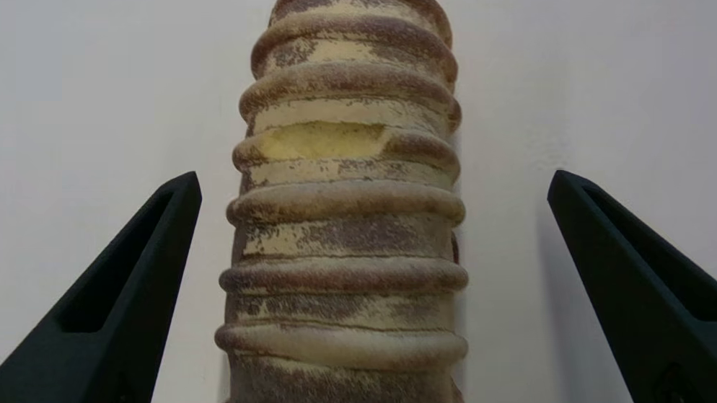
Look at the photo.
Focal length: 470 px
Please give distance of the long bread near (342, 227) from pixel (75, 24). Measure in cm. 17.1 cm
What's the z-distance of pixel (661, 30) from the camera (cm)? 16.9 cm
quick q: the long bread near (342, 227) under 6 cm from the cam? (Y/N) N
What is the true 3D distance from pixel (220, 386) to pixel (654, 105) (cm)? 17.8 cm
